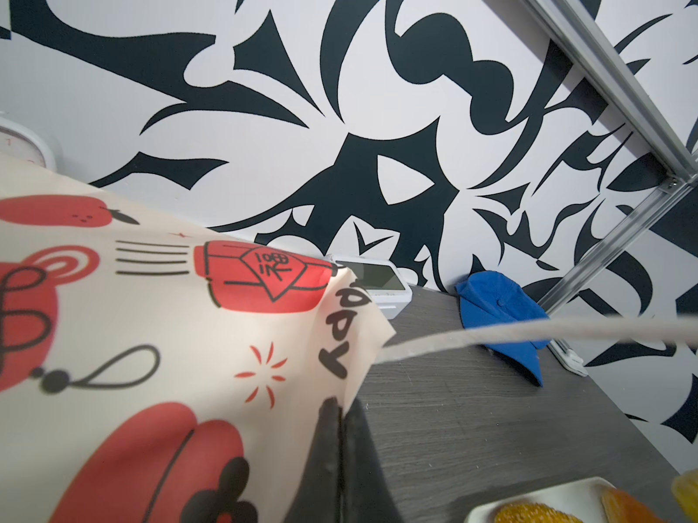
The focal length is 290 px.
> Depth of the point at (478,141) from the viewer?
46.4 centimetres
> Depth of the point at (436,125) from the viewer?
42.5 centimetres
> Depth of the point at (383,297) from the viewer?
38.8 centimetres
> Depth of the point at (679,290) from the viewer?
63.1 centimetres
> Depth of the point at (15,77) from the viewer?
26.0 centimetres
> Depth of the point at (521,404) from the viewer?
44.8 centimetres
